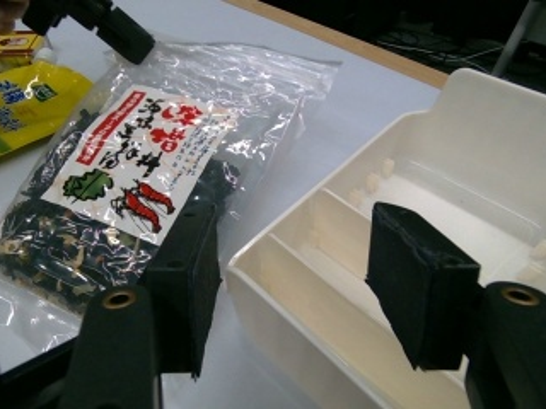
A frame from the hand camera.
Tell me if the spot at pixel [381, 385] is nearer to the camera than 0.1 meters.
Nope.
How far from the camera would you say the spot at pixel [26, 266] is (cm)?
The camera is 22.9 centimeters from the spot at pixel [26, 266].
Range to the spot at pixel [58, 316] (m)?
About 0.233 meters.
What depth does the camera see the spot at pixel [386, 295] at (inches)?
Roughly 3.6 inches from the viewpoint.
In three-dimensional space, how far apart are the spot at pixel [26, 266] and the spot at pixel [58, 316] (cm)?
Roughly 3.8 centimeters.
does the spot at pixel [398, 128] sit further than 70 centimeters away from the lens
Nope.
